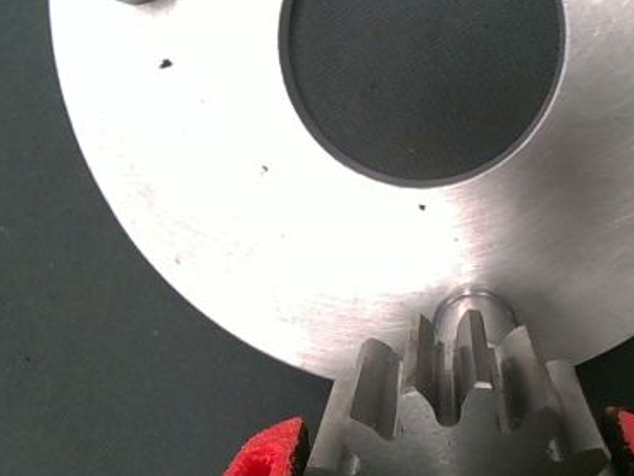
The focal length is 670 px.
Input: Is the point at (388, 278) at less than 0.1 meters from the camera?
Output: no
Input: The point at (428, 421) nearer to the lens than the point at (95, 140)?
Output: yes
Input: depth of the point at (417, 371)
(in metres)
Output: 0.083
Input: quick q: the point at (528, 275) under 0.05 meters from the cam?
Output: no
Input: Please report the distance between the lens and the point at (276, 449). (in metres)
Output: 0.084
